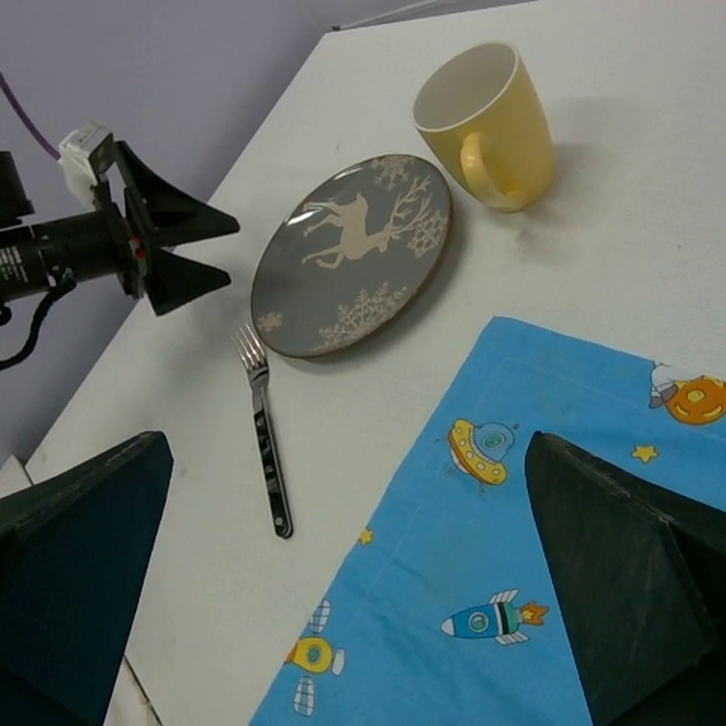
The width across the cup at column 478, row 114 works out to 7.5 cm.
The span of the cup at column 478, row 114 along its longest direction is 11.8 cm.
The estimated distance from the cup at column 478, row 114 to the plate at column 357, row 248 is 18.7 cm.
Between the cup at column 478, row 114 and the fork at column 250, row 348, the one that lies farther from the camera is the fork.
